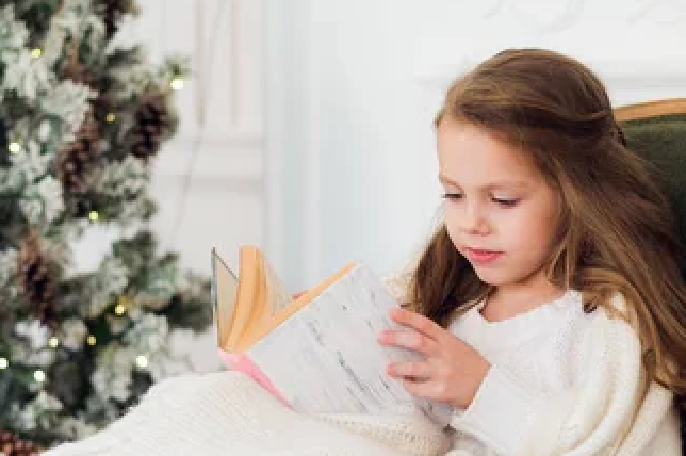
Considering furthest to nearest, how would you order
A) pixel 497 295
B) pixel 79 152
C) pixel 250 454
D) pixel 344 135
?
pixel 344 135, pixel 79 152, pixel 497 295, pixel 250 454

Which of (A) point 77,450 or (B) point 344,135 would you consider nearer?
(A) point 77,450

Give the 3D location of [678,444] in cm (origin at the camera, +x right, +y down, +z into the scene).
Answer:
(38, 24, 148)

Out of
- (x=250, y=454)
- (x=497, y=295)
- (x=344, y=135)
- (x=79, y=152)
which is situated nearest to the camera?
(x=250, y=454)

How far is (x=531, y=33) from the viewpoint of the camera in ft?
7.69

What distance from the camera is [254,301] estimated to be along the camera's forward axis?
156 cm

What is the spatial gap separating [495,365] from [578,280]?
0.47 ft

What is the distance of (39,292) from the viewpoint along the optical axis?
2181 mm

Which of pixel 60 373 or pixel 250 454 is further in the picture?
pixel 60 373

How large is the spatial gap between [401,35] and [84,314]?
33.3 inches

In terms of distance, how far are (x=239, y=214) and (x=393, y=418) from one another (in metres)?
1.67

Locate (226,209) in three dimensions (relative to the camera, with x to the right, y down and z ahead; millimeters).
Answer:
(-277, -43, 3158)

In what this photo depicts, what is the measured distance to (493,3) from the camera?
240 centimetres

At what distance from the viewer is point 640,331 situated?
150 cm

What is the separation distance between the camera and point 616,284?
1546 millimetres

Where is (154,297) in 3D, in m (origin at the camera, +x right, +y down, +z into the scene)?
(-0.33, 0.12, 2.30)

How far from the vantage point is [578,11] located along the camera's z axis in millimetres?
2273

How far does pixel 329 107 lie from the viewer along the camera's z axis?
9.19 ft

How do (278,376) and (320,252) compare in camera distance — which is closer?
(278,376)

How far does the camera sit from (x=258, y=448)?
4.63 feet

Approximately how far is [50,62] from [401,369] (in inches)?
37.9

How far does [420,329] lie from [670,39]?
0.87m

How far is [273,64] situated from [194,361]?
77cm
